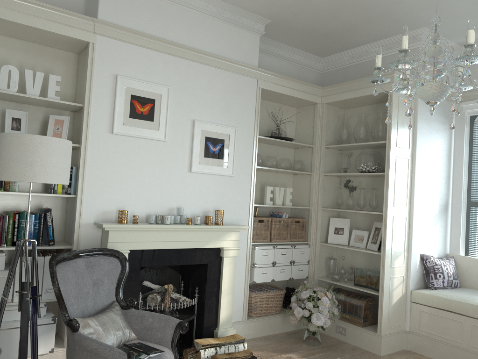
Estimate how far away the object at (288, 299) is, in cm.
485.4
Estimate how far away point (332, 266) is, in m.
4.812
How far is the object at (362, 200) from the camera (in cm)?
464.6
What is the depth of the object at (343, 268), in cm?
485.1
